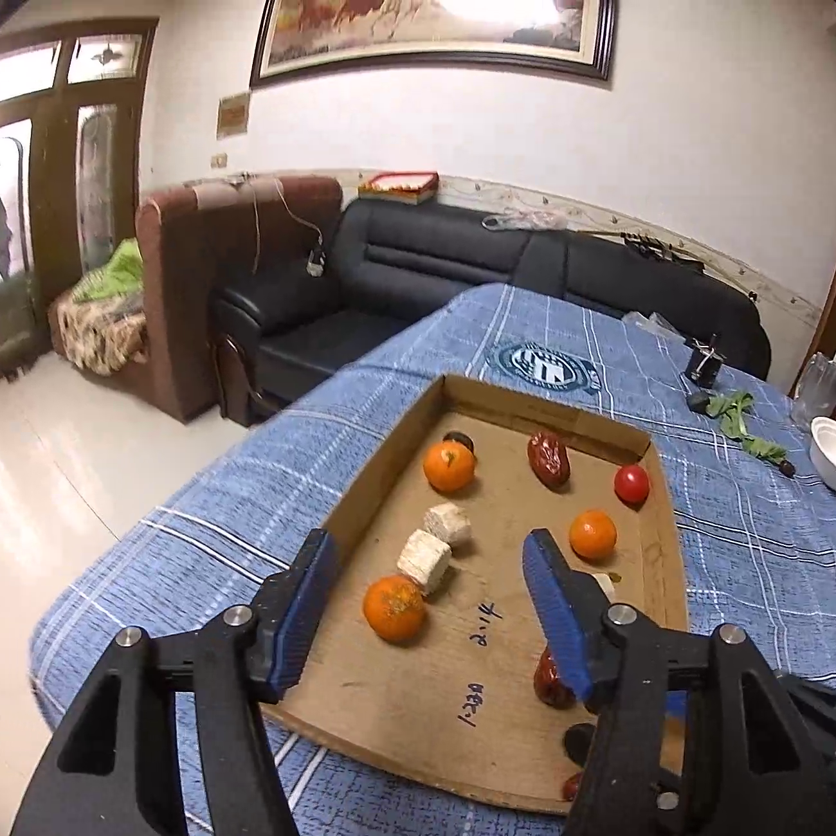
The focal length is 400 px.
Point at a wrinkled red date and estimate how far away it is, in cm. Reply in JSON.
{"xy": [548, 456], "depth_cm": 29.3}
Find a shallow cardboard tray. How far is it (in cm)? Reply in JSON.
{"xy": [380, 703], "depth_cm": 15.5}
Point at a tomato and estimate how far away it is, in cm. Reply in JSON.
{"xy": [630, 480], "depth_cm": 28.6}
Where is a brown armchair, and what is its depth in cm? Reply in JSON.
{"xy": [198, 233], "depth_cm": 105.5}
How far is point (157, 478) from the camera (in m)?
1.20
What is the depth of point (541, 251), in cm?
127.1
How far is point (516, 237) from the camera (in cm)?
129.0
